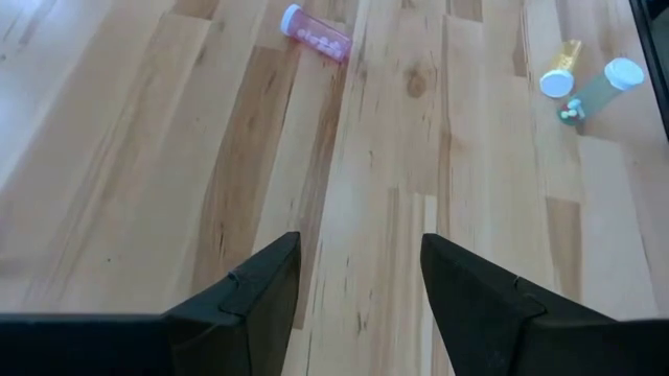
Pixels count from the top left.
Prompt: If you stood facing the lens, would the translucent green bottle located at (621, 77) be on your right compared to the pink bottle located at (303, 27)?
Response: no

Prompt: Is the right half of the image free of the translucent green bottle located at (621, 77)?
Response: no

